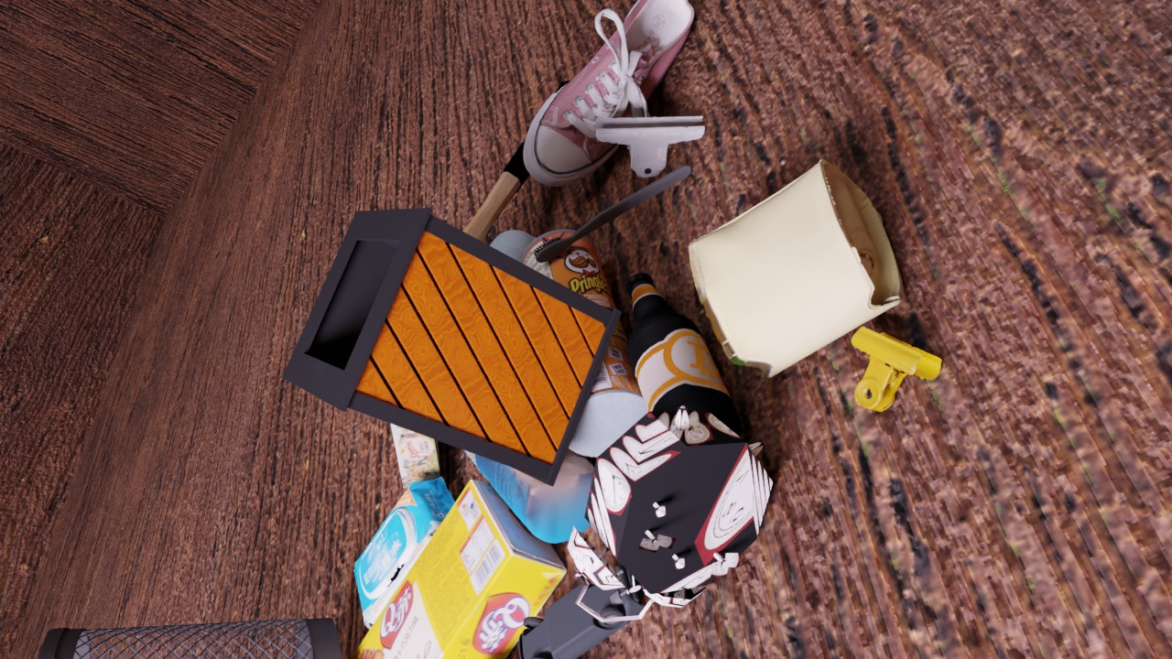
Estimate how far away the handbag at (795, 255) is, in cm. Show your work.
Edge pixels: (706, 316), (880, 217)
Actual size across the line of sight ≈ 13.8 cm
Size in pixels = √((880 - 706)² + (316 - 217)²) = 200 px
Focal length ≈ 840 px
Depth = focal length × actual size / size in pixels = 840 × 13.8 / 200 = 58.0 cm
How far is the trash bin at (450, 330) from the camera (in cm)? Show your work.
Edge pixels: (324, 283), (589, 396)
Actual size across the line of sight ≈ 21.7 cm
Size in pixels = √((589 - 324)² + (396 - 283)²) = 288 px
Depth = focal length × actual size / size in pixels = 840 × 21.7 / 288 = 63.3 cm
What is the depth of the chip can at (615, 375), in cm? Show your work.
Edge pixels: (555, 230), (609, 446)
Actual size across the line of sight ≈ 19.5 cm
Size in pixels = √((609 - 555)² + (446 - 230)²) = 223 px
Depth = focal length × actual size / size in pixels = 840 × 19.5 / 223 = 73.5 cm
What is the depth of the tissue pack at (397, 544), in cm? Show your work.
Edge pixels: (443, 478), (360, 603)
Actual size across the line of sight ≈ 14.4 cm
Size in pixels = √((443 - 360)² + (603 - 478)²) = 150 px
Depth = focal length × actual size / size in pixels = 840 × 14.4 / 150 = 80.6 cm
